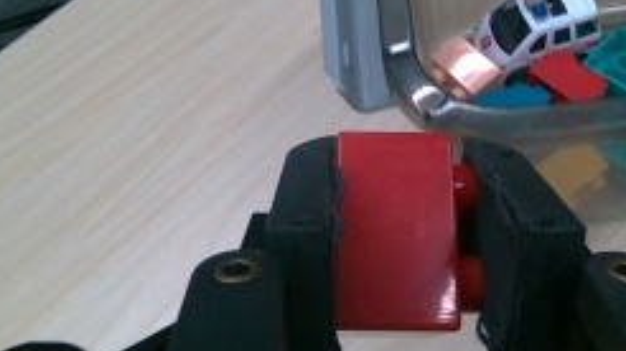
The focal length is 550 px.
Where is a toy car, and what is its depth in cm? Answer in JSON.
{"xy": [533, 19], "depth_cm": 27.3}
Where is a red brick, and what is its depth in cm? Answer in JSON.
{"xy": [395, 232], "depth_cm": 9.4}
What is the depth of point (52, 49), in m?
0.386
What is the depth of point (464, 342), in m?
0.249
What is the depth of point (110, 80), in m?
0.361
